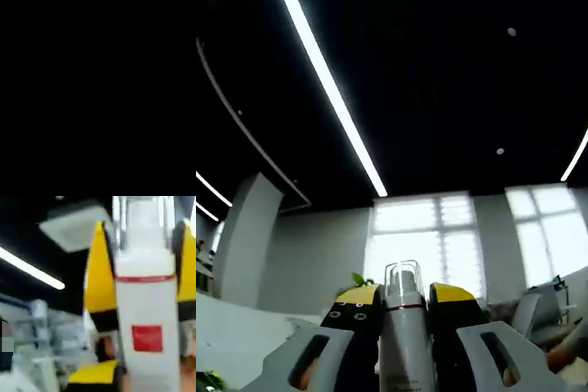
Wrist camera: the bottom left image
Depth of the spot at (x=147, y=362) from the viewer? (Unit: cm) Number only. 11
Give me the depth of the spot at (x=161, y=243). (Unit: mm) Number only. 92
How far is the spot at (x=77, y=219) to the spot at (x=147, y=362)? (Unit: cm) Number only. 277
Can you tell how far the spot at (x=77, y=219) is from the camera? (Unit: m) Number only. 2.68
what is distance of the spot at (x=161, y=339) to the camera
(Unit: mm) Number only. 99
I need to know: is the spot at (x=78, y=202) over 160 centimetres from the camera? Yes.
